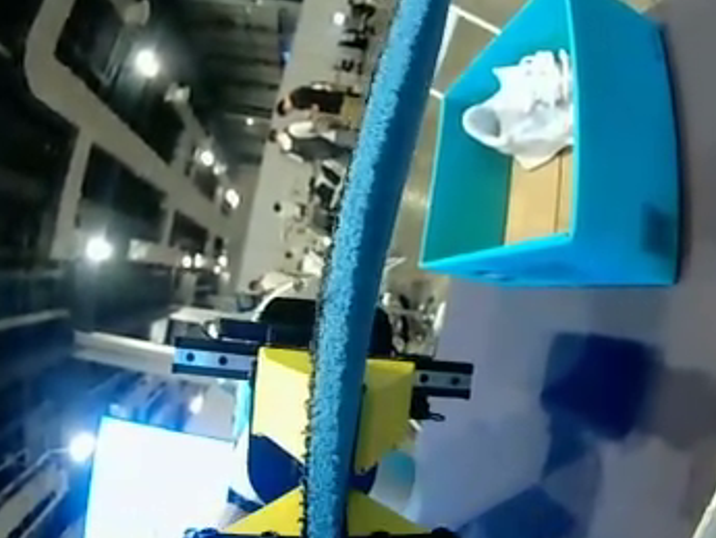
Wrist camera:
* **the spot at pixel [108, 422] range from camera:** 1.64 meters.
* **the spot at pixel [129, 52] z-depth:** 5.64 meters.
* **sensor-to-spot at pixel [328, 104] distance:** 4.97 meters.
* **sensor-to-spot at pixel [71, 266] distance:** 5.55 meters.
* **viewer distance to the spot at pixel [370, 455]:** 0.10 meters.
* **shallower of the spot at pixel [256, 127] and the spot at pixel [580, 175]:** The spot at pixel [580, 175].
